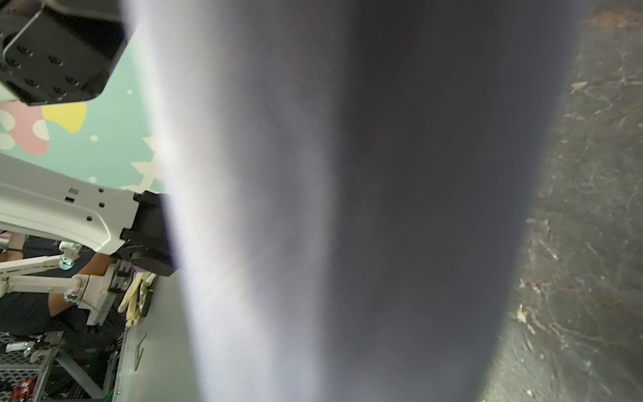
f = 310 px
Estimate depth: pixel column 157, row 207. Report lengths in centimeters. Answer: 42.1
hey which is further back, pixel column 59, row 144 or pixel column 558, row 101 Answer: pixel column 59, row 144
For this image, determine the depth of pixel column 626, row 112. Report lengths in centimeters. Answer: 14.8
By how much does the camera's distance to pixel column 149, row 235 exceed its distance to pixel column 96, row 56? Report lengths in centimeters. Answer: 22.1
